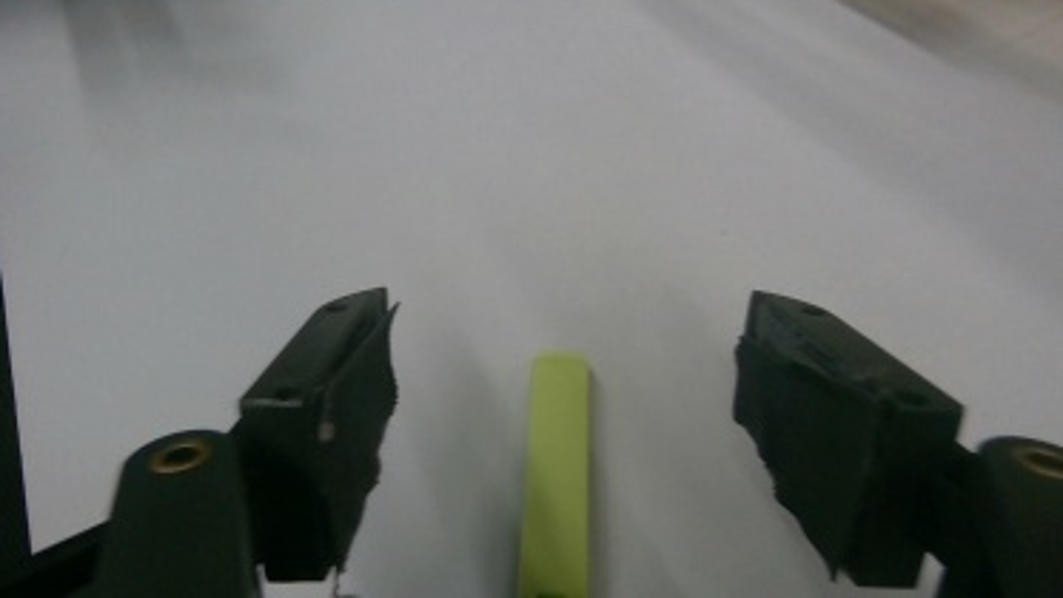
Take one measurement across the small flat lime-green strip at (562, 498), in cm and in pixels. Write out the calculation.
Real size ≈ 1.3 cm
Edges: (525, 497), (588, 499)
Size in pixels = √((588 - 525)² + (499 - 497)²) = 63 px
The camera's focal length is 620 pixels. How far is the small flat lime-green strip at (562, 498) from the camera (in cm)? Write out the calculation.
Distance from the camera = focal length · real size / size in pixels = 620 · 1.3 / 63 = 12.8 cm
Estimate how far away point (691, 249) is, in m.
0.171
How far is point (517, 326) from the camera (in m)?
0.160
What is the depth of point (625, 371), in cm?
15.1
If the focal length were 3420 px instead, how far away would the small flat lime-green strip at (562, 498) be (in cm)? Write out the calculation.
Distance from the camera = focal length · real size / size in pixels = 3420 · 1.3 / 63 = 70.6 cm
